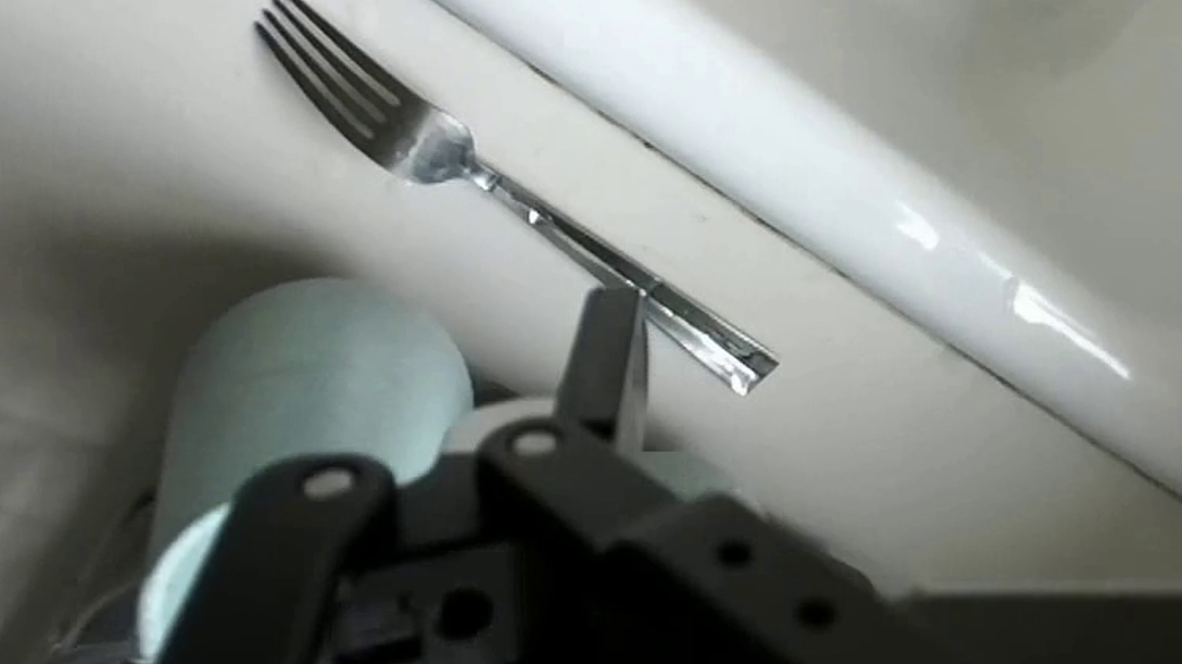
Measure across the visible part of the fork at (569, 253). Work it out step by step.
Physical size: about 20.3 cm
Endpoints: (258, 19), (751, 390)
Apparent size = sqrt((751 - 258)^2 + (390 - 19)^2) = 617 px
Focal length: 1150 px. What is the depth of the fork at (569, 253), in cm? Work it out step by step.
Depth = focal length * physical size / apparent size = 1150 * 20.3 / 617 = 37.8 cm
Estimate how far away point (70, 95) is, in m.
0.354
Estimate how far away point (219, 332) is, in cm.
32.3
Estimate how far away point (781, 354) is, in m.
0.409
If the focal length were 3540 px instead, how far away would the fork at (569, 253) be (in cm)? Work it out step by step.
Depth = focal length * physical size / apparent size = 3540 * 20.3 / 617 = 116.5 cm
